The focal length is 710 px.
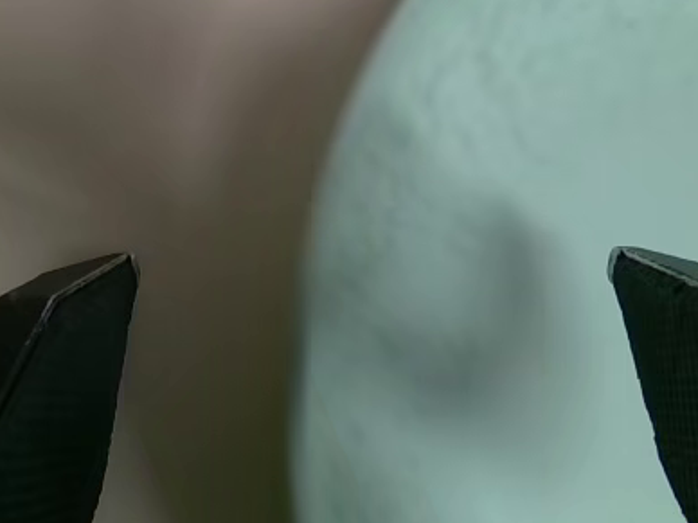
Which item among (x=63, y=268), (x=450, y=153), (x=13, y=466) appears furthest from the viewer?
(x=450, y=153)

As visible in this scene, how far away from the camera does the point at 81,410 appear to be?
0.078 meters

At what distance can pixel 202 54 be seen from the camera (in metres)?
0.113

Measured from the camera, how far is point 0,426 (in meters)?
0.061

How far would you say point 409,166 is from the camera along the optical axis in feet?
0.371

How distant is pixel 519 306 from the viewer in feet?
0.397

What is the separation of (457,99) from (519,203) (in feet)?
0.067

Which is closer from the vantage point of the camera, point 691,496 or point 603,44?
point 691,496

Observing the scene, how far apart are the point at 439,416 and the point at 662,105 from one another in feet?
0.259

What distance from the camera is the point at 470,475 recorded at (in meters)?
0.111

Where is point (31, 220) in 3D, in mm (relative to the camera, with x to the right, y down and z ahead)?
(-43, -6, 94)

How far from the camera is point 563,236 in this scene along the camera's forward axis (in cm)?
12.5

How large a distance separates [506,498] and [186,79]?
0.271ft

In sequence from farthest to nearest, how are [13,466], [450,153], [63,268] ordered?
[450,153], [63,268], [13,466]

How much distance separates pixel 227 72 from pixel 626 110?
2.99 inches

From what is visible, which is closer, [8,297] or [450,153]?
[8,297]

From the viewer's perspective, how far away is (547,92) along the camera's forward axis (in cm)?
12.9

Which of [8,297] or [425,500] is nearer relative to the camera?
[8,297]

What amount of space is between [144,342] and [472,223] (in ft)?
0.185

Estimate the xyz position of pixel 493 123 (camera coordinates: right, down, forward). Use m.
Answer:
(0.025, -0.024, 0.123)

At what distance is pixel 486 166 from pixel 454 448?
46mm

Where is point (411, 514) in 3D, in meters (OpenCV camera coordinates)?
(0.009, 0.037, 0.107)

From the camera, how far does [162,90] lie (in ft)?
0.354
